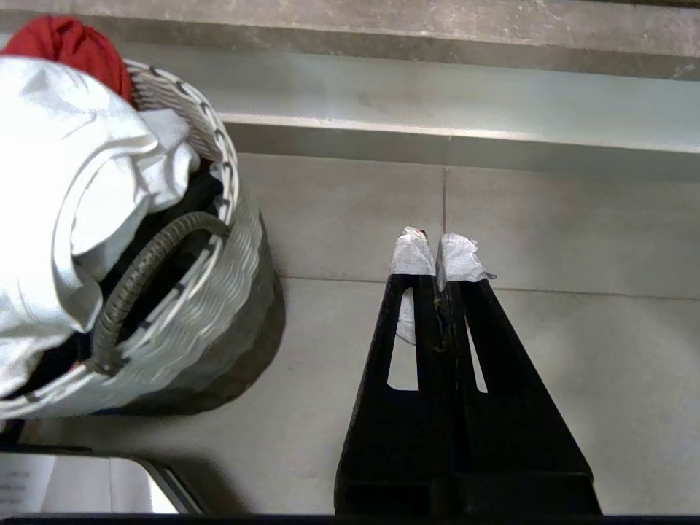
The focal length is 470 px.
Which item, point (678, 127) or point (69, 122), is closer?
point (69, 122)

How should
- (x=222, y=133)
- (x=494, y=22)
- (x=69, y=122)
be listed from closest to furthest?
(x=69, y=122) → (x=222, y=133) → (x=494, y=22)

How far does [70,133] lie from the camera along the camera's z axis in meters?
0.362

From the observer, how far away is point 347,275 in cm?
76.4

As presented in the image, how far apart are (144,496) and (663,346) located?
2.324ft

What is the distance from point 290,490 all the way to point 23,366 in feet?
1.261

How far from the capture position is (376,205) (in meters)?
0.812

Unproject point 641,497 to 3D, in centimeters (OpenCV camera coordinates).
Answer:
(39.3, 31.7, 60.2)

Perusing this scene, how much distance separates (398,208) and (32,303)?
22.38 inches

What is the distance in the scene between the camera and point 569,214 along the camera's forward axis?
2.559ft

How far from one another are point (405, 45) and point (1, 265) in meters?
0.497

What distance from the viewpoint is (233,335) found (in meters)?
0.515

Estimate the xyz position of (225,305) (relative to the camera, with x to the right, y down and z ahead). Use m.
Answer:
(-0.113, 0.039, 0.453)

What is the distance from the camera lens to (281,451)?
0.661m

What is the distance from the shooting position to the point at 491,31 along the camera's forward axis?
1.948 feet

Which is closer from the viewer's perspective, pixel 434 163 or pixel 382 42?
pixel 382 42

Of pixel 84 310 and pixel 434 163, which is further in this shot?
pixel 434 163

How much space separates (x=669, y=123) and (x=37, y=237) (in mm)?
824

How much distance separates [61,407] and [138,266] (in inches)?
5.95

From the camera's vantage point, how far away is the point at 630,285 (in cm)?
72.7

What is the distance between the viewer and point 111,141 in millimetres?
377

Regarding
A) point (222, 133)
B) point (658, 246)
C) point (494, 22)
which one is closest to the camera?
point (222, 133)

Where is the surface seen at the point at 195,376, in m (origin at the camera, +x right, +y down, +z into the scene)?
(-0.162, 0.121, 0.521)
